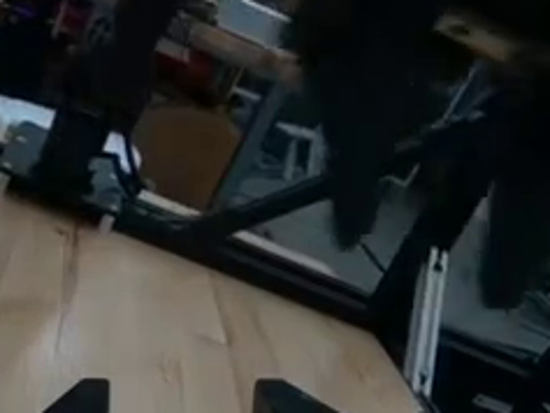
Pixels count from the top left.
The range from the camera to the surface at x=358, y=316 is 0.805 meters.
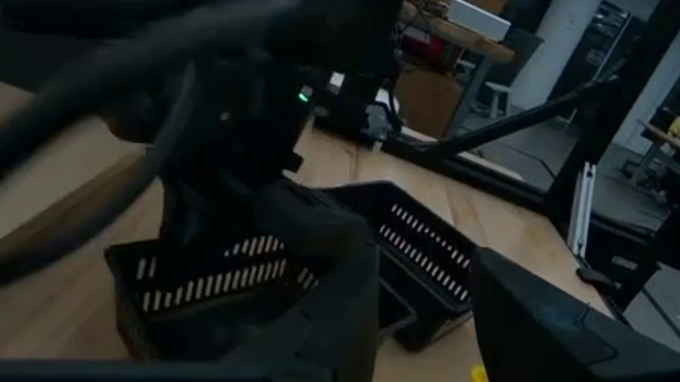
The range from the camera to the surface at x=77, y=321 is 0.279 meters.
